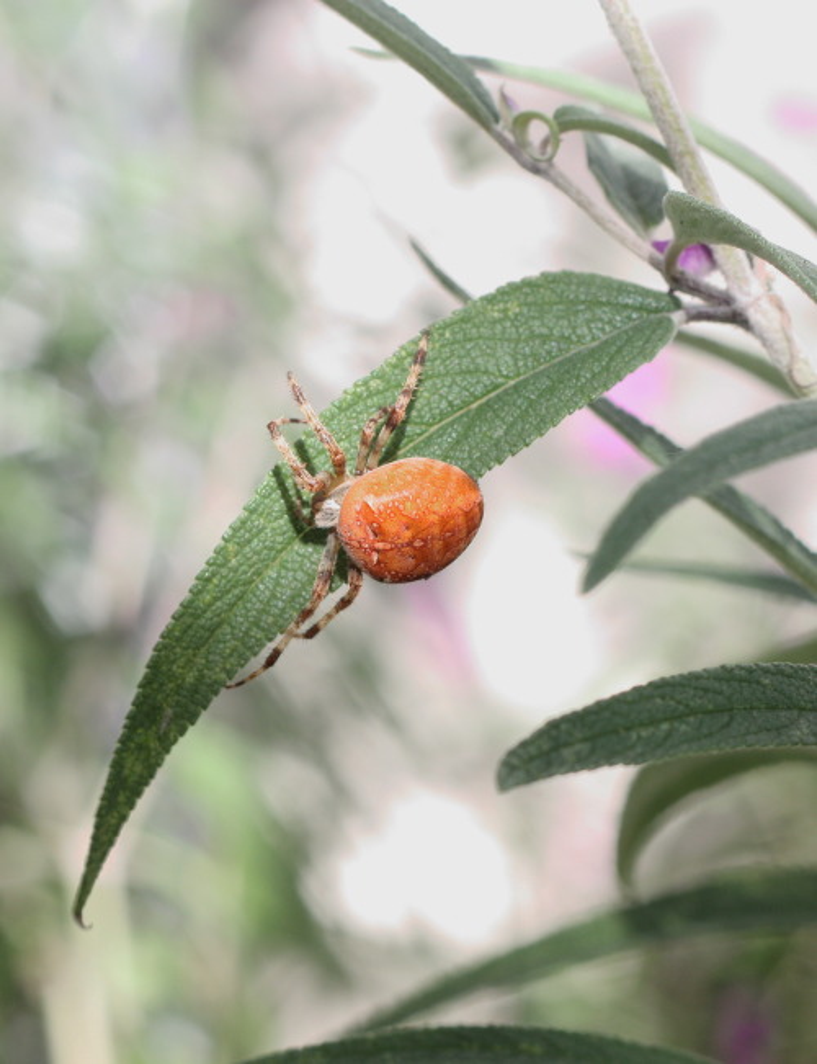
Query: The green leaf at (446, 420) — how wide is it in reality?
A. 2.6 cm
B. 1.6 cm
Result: B. 1.6 cm
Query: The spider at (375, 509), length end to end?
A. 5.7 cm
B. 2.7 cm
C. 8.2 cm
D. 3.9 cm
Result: D. 3.9 cm
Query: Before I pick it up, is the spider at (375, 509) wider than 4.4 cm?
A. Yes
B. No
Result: B. No
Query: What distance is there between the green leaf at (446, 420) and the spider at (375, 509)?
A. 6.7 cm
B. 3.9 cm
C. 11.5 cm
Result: B. 3.9 cm
